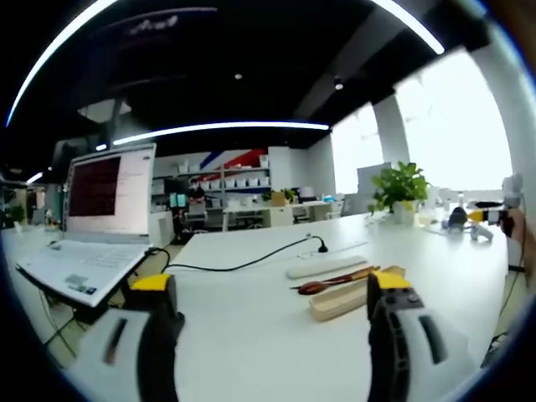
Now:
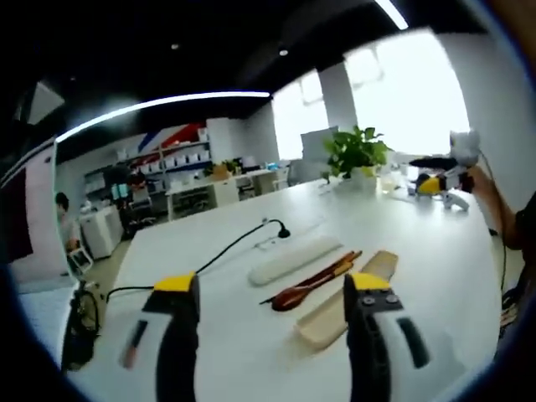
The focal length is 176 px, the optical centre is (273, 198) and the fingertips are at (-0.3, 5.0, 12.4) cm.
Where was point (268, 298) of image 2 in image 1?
[297, 286]
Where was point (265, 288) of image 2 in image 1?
[297, 280]
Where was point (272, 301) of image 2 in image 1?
[299, 288]
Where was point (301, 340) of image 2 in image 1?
[313, 311]
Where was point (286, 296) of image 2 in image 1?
[311, 286]
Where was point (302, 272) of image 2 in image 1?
[328, 275]
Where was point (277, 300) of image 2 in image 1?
[303, 287]
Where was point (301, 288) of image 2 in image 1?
[324, 283]
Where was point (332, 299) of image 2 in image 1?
[342, 289]
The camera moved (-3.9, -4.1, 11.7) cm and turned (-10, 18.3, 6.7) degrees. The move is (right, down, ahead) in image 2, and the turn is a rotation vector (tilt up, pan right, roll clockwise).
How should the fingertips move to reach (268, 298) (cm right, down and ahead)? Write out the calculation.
Same point in image 1: (297, 286)
Lens distortion: significant, but it mostly cancels in the depth
Without the rotation = (297, 286) rotated by (10, -18.3, -6.7) degrees = (248, 250)
Shift in y = 250 − 298 = -48 px
Pixels from centre = 250 − 198 = 52 px
Depth = (focal length × move down − pixels from centre × move ahead) / shift = (176 × (-4.1) − 52 × 11.7) / (-48) = (-721.6 − 608.4) / (-48) = -1330 / (-48) = 27.7 cm
Right of the camera ≈ -0.8 cm
Down from the camera ≈ 17.8 cm
From the fingertips = (right, down, depth) − fingertips = (-0.8, 17.8, 27.7) − (-0.3, 5.0, 12.4) = (-0.5, 12.8, 15.3) cm
Between the fingers? no
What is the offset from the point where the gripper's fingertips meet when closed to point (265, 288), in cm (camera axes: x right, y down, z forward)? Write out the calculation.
Same point in image 1: (297, 280)
Lens distortion: small
Without the rotation = (297, 280) rotated by (10, -18.3, -6.7) degrees = (248, 245)
Shift in y = 245 − 288 = -43 px
Pixels from centre = 245 − 198 = 47 px
Depth = (focal length × move down − pixels from centre × move ahead) / shift = (176 × (-4.1) − 47 × 11.7) / (-43) = (-721.6 − 549.9) / (-43) = -1271.5 / (-43) = 29.6 cm
Right of the camera ≈ -1.3 cm
Down from the camera ≈ 16.7 cm
From the fingertips = (right, down, depth) − fingertips = (-1.3, 16.7, 29.6) − (-0.3, 5.0, 12.4) = (-1.0, 11.7, 17.2) cm
Between the fingers? no
